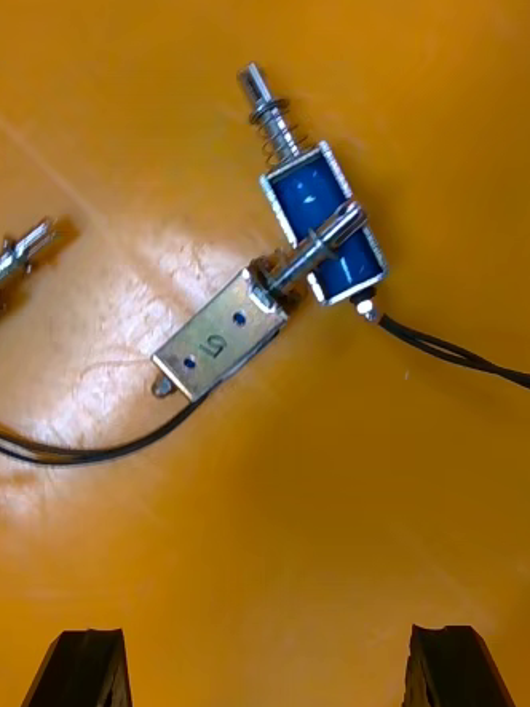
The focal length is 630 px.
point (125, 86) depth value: 0.138 metres.
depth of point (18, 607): 0.160 metres.
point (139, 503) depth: 0.154 metres.
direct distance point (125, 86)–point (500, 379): 0.108 metres.
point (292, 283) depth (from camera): 0.125 metres.
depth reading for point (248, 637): 0.160 metres.
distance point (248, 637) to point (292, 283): 0.094 metres.
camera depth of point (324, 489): 0.152 metres.
